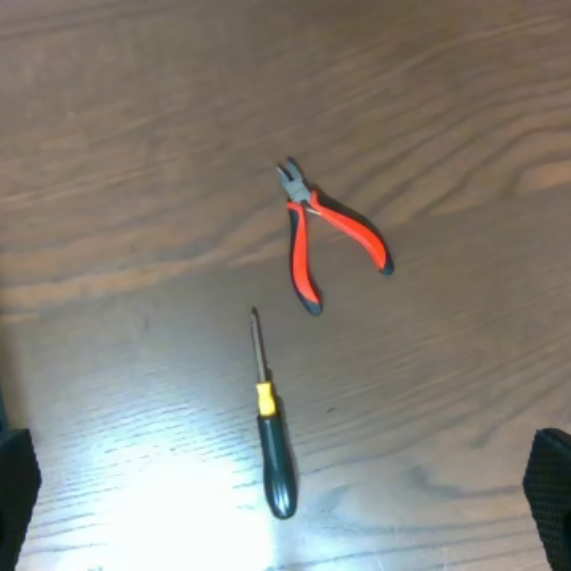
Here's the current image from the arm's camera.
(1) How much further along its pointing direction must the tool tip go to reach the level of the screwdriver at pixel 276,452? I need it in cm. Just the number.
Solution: 21.4
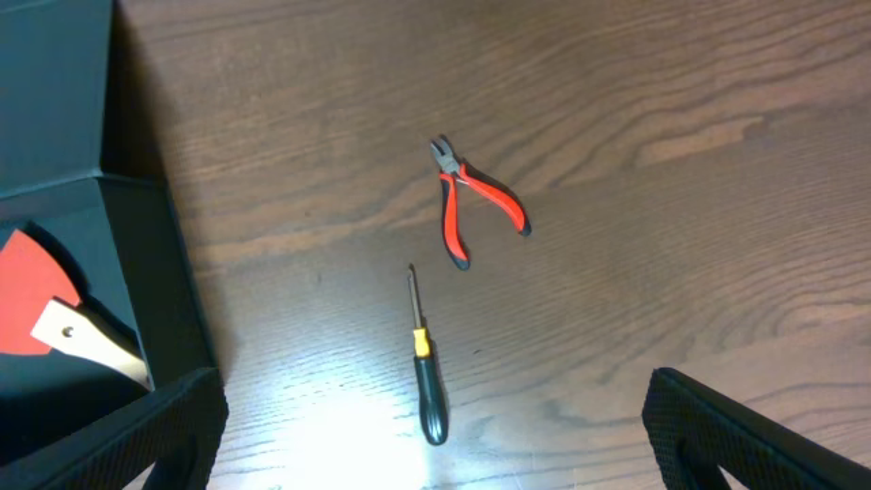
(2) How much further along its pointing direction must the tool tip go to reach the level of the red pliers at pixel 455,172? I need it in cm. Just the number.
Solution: 28.6
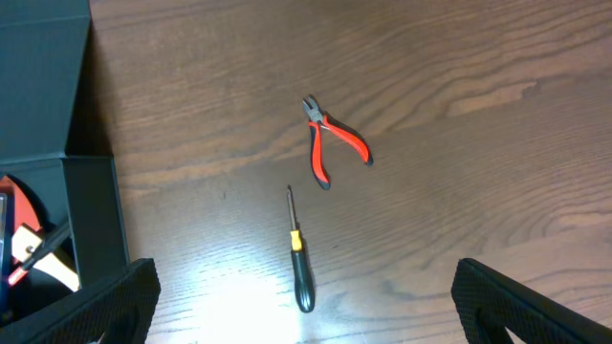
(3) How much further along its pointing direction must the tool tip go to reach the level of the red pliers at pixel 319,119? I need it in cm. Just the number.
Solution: 28.5
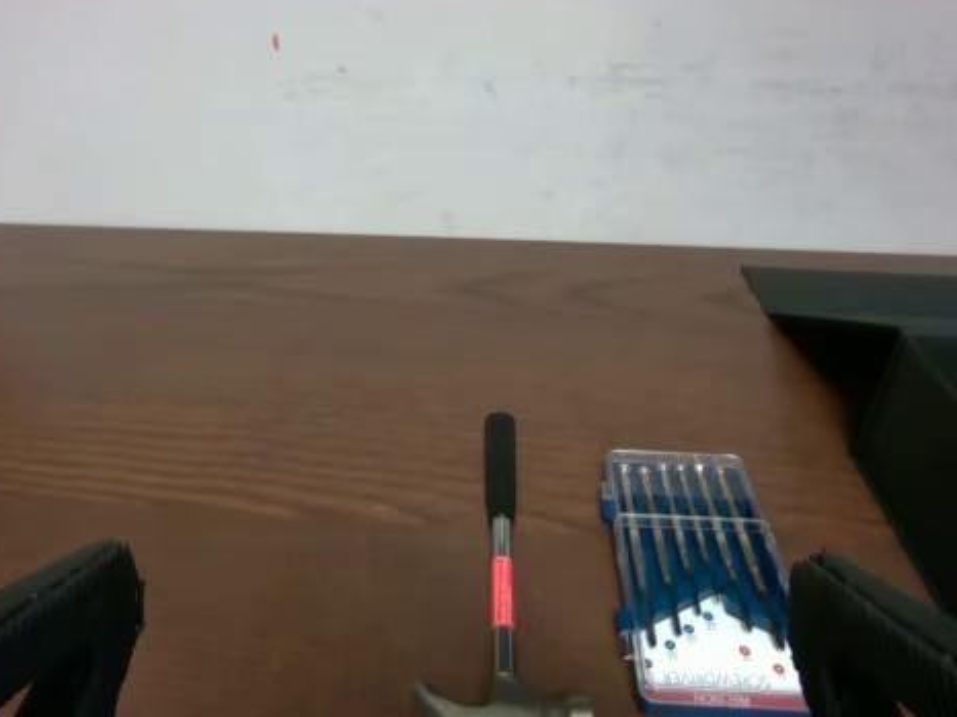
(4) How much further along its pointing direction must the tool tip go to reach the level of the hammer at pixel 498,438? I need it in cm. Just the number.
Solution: 24.1
